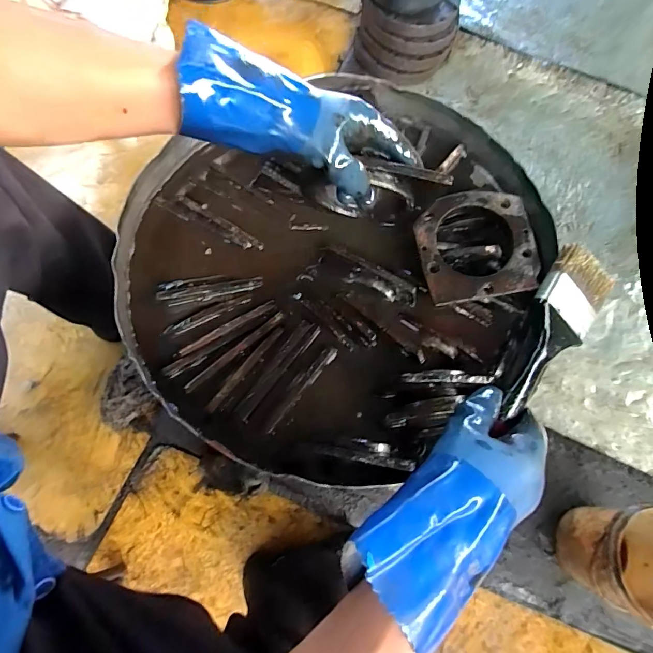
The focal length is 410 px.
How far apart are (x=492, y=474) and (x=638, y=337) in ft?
2.811

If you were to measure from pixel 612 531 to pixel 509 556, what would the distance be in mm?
205

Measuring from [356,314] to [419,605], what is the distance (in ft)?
1.153

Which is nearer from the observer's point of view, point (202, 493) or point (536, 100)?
point (202, 493)

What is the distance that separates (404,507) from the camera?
0.267 metres

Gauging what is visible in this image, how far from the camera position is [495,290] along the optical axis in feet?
1.771

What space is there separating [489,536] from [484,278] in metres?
0.348

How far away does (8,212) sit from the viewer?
486 millimetres

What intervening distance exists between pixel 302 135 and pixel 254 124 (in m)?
0.042

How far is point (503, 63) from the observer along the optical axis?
1.182 metres

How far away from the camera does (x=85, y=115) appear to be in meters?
0.322

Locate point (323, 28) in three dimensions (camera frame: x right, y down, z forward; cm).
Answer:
(-1.1, -93.4, 129.0)

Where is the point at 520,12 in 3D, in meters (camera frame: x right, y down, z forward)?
(0.608, -0.984, 1.287)

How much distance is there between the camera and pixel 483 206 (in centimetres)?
56.8

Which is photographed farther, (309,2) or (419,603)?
(309,2)

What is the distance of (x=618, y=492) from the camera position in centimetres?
81.2

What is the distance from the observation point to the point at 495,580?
2.568 feet

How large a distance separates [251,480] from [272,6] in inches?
56.55

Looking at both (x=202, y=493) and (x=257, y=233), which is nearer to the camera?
(x=257, y=233)

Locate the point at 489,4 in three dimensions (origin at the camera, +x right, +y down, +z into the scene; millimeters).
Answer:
(509, -1003, 1281)

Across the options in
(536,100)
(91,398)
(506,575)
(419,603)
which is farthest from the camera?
(536,100)

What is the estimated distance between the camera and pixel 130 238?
1.801 feet

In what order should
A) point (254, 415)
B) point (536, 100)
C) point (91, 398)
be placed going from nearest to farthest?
point (254, 415)
point (91, 398)
point (536, 100)
